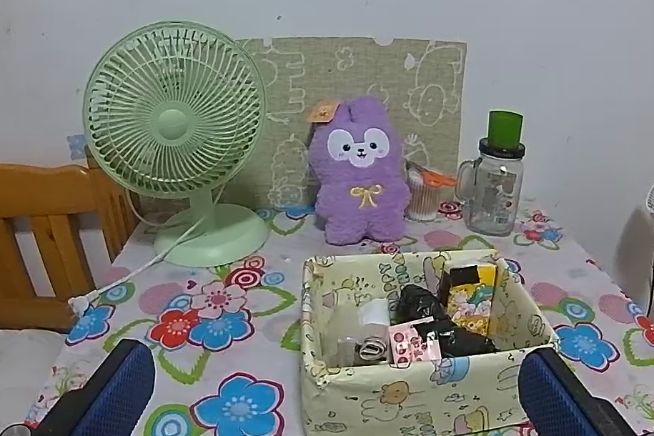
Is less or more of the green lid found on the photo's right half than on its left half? more
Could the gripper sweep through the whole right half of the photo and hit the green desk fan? no
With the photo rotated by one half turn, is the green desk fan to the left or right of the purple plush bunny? right
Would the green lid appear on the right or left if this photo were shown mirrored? left
